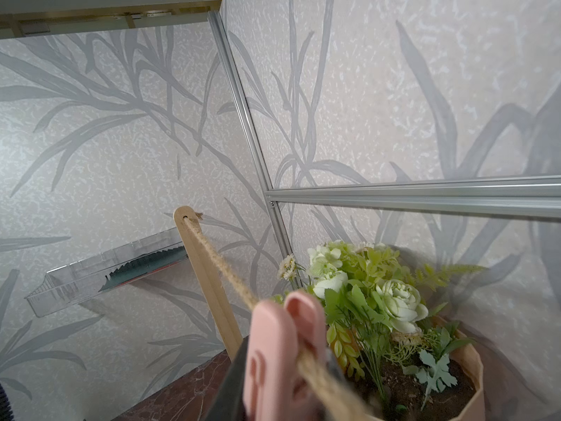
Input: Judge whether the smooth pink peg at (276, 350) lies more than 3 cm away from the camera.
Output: Yes.
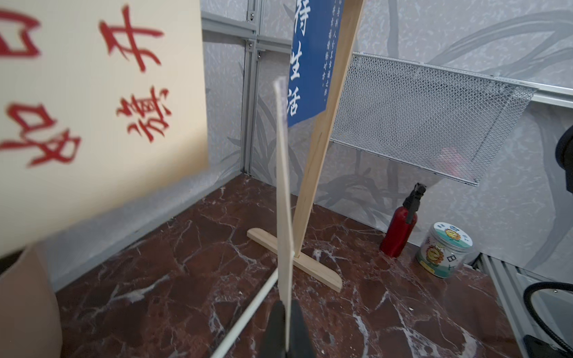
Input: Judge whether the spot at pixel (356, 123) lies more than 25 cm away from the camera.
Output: Yes.
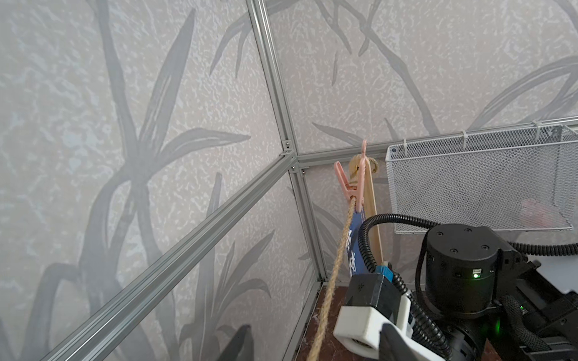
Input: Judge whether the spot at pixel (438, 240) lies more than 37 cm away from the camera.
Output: No.
